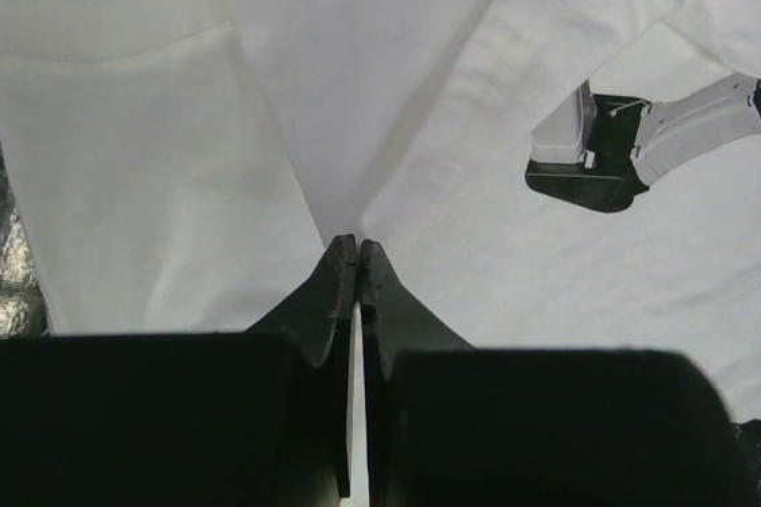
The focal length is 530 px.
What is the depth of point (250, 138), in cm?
21.8
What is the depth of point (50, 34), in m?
0.183
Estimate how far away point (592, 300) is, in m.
0.295
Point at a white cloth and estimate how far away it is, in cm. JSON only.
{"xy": [168, 222], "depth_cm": 21.5}
